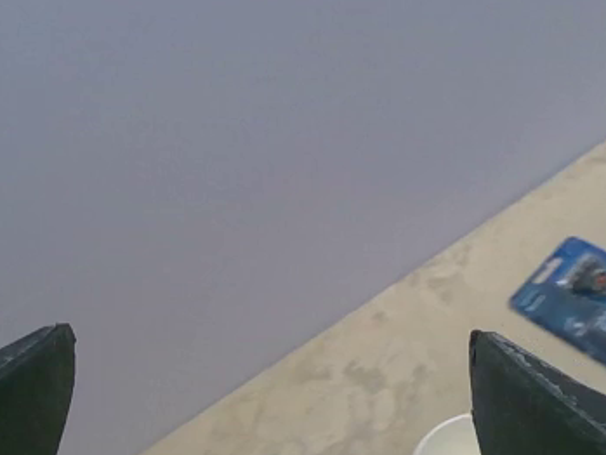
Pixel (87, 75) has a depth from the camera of 46.8cm.
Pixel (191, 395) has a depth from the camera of 69.7cm.
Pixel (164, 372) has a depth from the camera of 66.1cm.
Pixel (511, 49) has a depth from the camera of 61.8cm.
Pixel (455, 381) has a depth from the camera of 63.2cm.
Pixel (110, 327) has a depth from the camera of 60.2cm.
